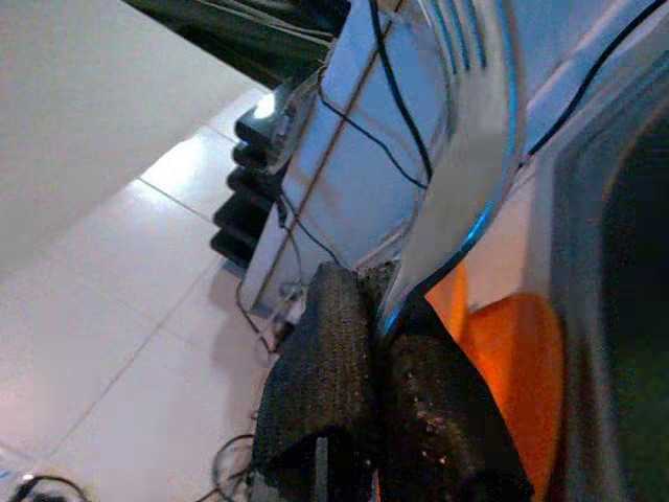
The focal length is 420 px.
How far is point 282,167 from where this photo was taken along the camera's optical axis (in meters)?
0.57

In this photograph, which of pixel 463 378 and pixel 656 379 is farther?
pixel 656 379

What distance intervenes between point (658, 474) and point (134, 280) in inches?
34.67

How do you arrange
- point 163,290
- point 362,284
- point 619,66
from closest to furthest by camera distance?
1. point 362,284
2. point 619,66
3. point 163,290

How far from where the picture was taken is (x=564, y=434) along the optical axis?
0.638 feet

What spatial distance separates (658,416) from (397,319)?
194 mm

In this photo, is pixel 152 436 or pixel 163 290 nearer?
pixel 152 436

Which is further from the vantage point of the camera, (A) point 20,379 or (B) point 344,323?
(A) point 20,379

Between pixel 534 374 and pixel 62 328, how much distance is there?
0.82 metres

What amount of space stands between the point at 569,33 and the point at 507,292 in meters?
0.24

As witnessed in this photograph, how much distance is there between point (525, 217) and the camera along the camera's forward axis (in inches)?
14.87

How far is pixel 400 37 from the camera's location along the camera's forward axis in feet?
1.36

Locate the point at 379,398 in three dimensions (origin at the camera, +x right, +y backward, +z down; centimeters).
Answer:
(0.7, -6.3, 2.4)

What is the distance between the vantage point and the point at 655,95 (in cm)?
29.5

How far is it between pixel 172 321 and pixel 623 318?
0.79 m

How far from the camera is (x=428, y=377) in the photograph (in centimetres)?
6.1

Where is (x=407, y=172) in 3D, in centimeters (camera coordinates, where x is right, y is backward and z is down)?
(8.9, -51.0, -8.7)

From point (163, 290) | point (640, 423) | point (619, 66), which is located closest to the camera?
point (640, 423)

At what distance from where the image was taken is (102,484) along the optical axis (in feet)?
2.13

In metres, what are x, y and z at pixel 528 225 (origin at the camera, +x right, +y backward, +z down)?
(0.171, -0.363, -0.015)

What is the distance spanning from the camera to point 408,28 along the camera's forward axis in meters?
0.41

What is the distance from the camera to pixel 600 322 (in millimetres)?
225

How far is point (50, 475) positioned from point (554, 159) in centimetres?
81.8
